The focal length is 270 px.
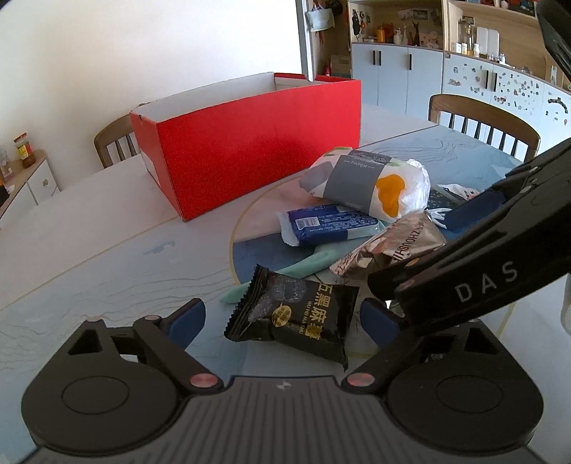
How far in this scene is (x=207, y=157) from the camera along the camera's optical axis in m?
0.240

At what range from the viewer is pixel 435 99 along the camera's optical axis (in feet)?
2.442

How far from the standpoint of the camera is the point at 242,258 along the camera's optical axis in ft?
0.711

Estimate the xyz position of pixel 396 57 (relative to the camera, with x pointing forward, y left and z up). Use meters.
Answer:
(1.716, -0.959, 1.511)

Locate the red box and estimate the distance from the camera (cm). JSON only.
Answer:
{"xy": [250, 143], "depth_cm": 26.0}

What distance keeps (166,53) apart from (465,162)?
109.3cm

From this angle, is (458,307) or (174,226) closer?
(458,307)

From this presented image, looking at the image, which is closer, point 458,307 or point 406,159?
point 458,307

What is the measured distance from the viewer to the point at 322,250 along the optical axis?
0.214m

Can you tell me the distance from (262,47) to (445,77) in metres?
1.429

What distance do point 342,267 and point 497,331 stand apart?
0.127 meters

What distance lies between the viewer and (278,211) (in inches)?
10.32

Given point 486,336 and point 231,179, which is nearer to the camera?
point 486,336

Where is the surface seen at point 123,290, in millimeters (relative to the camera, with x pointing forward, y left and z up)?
(196, 135, -45)

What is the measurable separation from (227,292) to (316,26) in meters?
3.117

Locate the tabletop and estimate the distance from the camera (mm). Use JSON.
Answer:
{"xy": [90, 250], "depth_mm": 244}

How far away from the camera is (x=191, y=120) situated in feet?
0.687

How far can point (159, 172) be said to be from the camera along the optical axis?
0.270m

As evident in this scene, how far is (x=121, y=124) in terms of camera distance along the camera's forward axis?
80.6cm
